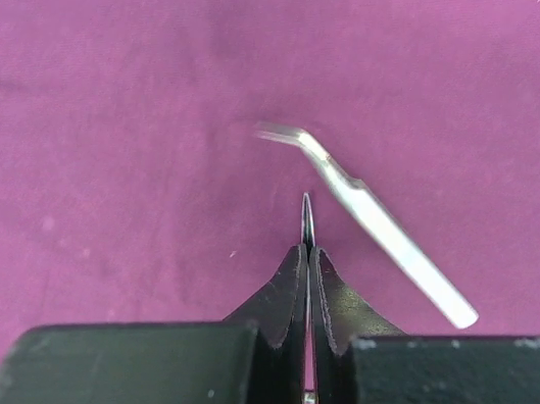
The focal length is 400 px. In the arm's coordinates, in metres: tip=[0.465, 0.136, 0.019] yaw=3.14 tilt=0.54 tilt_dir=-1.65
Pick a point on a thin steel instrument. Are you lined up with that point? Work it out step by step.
Thin steel instrument: at (306, 216)
Going straight down, the gripper lands at: (308, 251)
Gap right in the image ≈ -0.001 m
Gap up in the image ≈ 0.015 m
Image right, in the arm's axes = (cos(yaw), sin(yaw)) = (cos(3.14), sin(3.14)) = (-1.000, 0.002)
Image up, in the arm's axes = (-sin(yaw), cos(yaw)) = (-0.002, -1.000)
Move = gap right · image right + gap up · image up = -0.001 · (-1.000, 0.002) + 0.015 · (-0.002, -1.000) = (0.001, -0.015) m
Goal = tip + move = (0.465, 0.136) + (0.001, -0.015) = (0.466, 0.121) m
Length of the move = √(0.001² + (-0.015)²) = 0.015 m
Lined up (within 0.02 m)? 0.015 < 0.02, so yes
